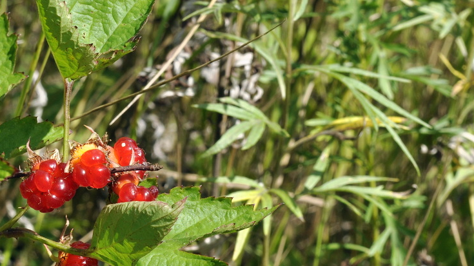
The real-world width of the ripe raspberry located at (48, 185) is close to 12mm.
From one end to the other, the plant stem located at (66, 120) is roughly 20mm.
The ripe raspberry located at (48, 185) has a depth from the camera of 223mm.
